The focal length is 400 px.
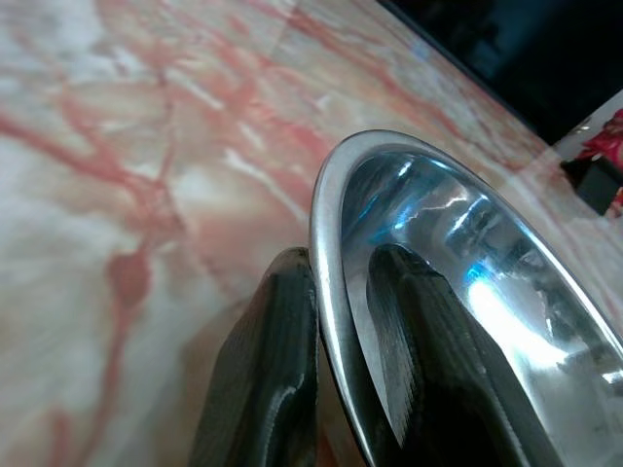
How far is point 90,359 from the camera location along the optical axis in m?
0.112

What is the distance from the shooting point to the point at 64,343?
0.364 feet

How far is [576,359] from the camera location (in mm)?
181

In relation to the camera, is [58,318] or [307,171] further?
[307,171]

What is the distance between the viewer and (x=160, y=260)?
144 mm

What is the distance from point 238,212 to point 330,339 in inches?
4.54

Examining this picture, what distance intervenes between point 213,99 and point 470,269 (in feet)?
0.556

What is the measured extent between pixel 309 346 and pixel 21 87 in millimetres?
172

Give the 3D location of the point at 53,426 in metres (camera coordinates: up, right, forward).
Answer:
(-0.049, -0.066, 0.099)

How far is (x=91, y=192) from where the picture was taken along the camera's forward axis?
0.483 feet

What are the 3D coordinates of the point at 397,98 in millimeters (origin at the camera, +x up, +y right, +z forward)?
(143, 89, 422)

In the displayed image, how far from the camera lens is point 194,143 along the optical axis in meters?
0.196

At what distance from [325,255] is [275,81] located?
23.0cm

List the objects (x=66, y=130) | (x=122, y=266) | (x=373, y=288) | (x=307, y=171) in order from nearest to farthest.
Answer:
(x=373, y=288), (x=122, y=266), (x=66, y=130), (x=307, y=171)

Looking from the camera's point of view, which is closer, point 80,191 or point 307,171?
point 80,191

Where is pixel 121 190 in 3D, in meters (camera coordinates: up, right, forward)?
(0.016, -0.076, 0.155)

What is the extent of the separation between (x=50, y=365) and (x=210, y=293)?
54 millimetres

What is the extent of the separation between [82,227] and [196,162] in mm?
65

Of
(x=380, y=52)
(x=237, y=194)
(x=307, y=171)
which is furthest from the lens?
(x=380, y=52)

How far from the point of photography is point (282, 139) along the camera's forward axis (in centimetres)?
24.2

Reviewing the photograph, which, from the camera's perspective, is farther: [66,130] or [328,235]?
[66,130]

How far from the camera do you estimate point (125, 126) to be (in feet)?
0.582

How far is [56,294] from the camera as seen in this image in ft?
0.388
